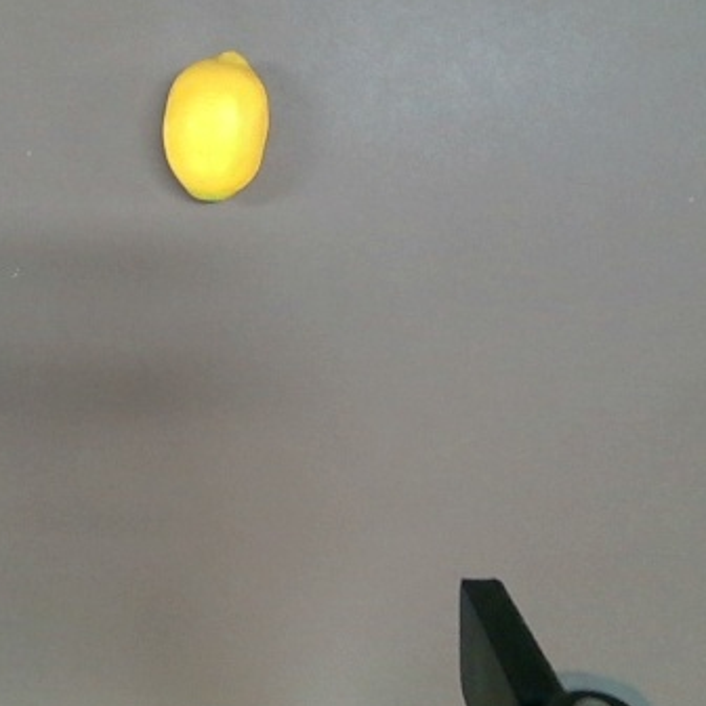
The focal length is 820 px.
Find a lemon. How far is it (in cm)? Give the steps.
Position in the image: (215, 129)
Edges: (216, 57), (216, 200)
Size in the image = 200 - 57 = 143 px
Real size ≈ 8.6 cm
Depth = focal length · real size / size in the image = 820 · 8.6 / 143 = 49.3 cm
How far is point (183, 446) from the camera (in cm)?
58.0
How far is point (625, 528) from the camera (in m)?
0.591
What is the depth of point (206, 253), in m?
0.552
